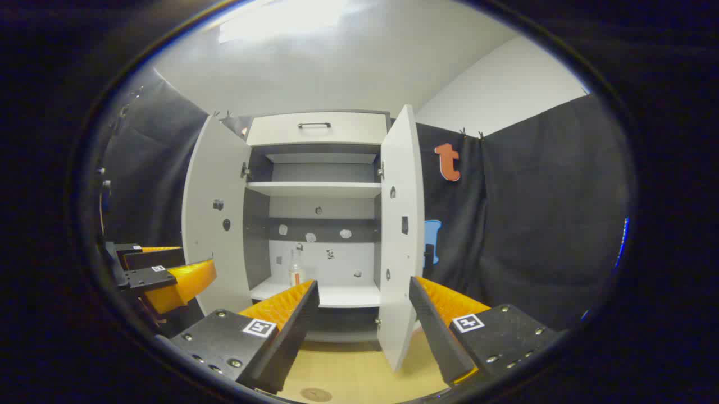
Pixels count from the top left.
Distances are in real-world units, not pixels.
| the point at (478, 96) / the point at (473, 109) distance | 178 mm |
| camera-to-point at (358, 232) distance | 809 mm |
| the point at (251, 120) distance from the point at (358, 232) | 705 mm |
